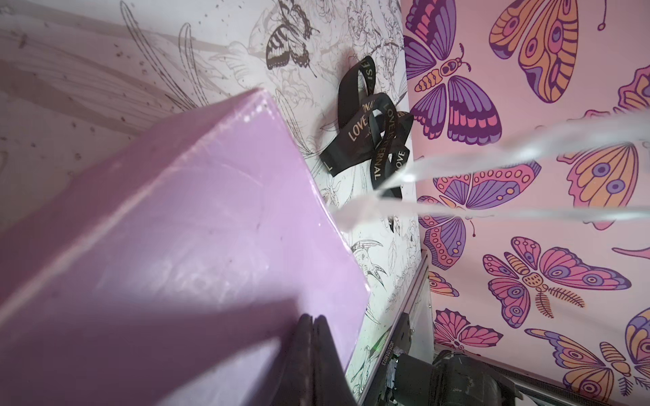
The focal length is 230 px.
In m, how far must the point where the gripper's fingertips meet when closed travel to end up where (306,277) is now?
0.020

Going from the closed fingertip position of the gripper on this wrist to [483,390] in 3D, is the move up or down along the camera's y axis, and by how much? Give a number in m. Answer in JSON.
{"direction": "down", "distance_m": 0.170}

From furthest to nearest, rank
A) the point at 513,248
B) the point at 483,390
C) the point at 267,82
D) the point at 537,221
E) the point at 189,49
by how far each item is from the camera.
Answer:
the point at 513,248 → the point at 537,221 → the point at 483,390 → the point at 267,82 → the point at 189,49

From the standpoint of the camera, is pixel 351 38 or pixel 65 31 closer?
pixel 65 31

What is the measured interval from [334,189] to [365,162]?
0.087 metres

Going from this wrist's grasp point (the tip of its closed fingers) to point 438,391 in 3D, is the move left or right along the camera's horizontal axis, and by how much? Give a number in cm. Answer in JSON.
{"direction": "right", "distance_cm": 16.4}

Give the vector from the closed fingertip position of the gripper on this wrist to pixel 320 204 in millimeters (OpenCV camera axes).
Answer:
(2, -48, 8)

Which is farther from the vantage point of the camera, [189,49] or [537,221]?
[537,221]

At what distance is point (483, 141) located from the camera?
46.4 cm

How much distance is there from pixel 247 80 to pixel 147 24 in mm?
61

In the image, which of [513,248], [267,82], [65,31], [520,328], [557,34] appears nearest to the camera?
[65,31]

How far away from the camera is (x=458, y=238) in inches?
21.45

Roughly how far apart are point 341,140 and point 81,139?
17.9 centimetres

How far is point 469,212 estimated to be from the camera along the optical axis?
51.6 cm

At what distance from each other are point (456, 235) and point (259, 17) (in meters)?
0.575

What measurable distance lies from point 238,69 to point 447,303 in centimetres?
70.1

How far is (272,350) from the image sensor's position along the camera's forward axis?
8.4 centimetres

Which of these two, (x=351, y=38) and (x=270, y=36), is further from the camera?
(x=351, y=38)

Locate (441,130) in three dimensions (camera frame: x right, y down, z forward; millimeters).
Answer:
(282, -142, 502)

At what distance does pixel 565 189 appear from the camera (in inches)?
16.26

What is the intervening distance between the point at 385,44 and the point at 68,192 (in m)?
0.433

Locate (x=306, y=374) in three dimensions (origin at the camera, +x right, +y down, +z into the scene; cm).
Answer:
(-0.2, 4.6, 6.4)

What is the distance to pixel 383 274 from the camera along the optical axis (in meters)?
0.367

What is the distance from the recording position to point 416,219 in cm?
52.4

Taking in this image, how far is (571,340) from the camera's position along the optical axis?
473 millimetres

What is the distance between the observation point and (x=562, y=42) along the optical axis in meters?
0.368

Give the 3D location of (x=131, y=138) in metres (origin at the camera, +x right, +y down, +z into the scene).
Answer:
(-0.089, -0.028, 0.111)
